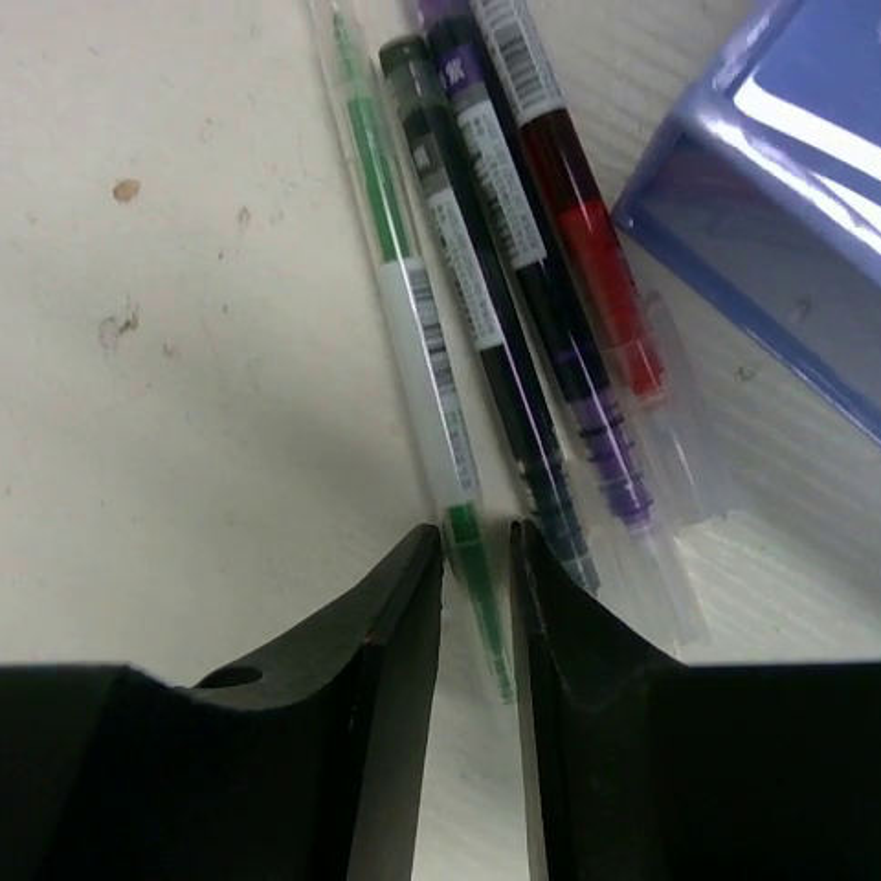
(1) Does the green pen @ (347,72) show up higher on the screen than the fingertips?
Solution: Yes.
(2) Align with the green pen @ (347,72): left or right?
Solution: It's left for the green pen @ (347,72).
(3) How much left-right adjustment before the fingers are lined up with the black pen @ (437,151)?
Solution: Just about 6 mm left.
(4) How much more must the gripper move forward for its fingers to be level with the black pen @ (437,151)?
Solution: 47 mm more.
